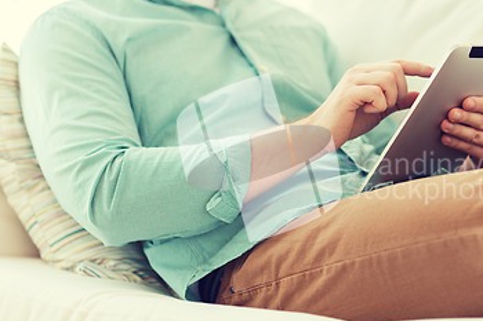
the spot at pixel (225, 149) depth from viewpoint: 1.8 m
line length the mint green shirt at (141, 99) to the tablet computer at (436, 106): 0.5 m
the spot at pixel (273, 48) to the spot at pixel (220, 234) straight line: 0.5 m
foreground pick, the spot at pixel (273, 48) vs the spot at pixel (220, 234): the spot at pixel (220, 234)
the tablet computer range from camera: 1.8 m
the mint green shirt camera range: 2.0 m
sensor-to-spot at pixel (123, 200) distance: 1.8 m
